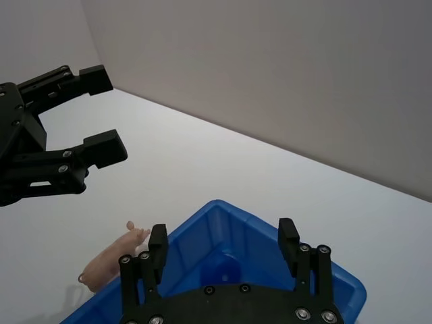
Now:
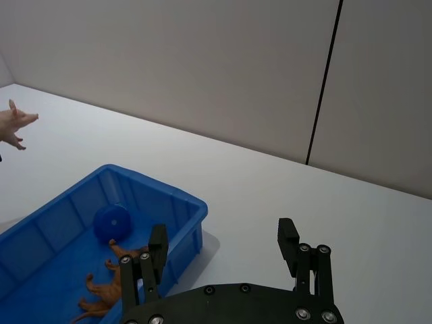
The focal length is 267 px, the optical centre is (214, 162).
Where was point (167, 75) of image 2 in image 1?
[277, 88]
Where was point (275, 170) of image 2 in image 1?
[422, 222]
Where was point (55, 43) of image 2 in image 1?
[153, 48]
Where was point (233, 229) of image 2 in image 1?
[376, 309]
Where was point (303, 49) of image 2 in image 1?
out of view
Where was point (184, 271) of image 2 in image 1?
out of view
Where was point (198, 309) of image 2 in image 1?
on the gripper
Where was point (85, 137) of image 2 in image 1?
[178, 150]
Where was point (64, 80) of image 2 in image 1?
[157, 86]
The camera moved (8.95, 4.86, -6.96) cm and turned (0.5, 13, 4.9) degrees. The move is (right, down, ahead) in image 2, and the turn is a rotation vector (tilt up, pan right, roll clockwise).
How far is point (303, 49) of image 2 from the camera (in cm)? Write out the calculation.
Same point in image 1: out of view, so can't triangulate
Depth by eye ≈ 39.2 cm
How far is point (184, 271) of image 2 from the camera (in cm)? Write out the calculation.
Same point in image 1: out of view, so can't triangulate
Depth by eye ≈ 32.3 cm
